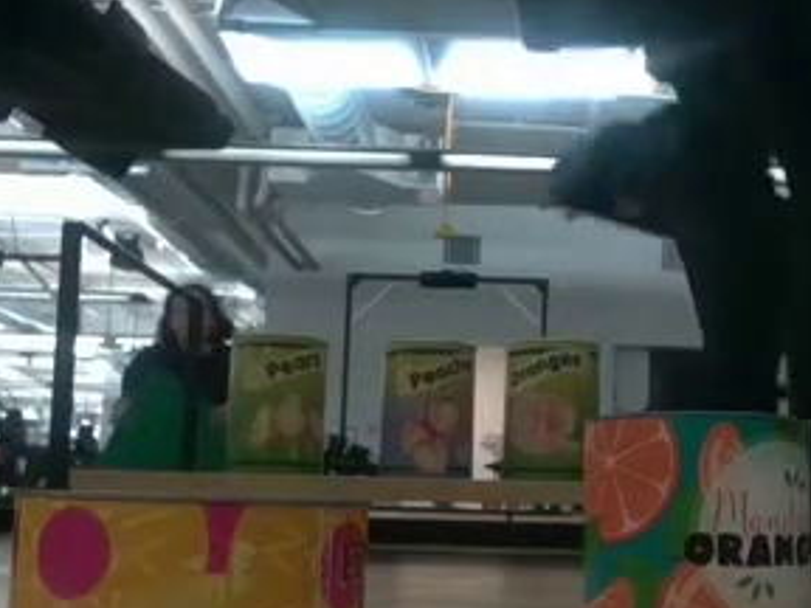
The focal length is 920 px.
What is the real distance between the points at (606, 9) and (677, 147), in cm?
4.6
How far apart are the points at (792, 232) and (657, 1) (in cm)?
6.8
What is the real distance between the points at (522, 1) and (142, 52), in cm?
15.5
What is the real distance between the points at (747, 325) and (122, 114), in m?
0.223
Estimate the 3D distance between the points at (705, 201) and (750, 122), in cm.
2.7
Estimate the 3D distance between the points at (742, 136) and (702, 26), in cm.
3.3
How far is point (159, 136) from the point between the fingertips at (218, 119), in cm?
2.7
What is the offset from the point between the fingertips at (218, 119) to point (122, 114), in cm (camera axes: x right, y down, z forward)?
-2.8, 0.2, -1.3
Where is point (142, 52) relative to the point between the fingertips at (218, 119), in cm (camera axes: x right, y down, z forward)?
-2.0, -1.8, -1.6
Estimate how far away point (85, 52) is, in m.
0.311
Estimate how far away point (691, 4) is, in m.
0.237
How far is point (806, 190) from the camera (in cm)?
21.9
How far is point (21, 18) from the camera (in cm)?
30.7
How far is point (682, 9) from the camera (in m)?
0.239
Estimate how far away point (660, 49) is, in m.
0.258
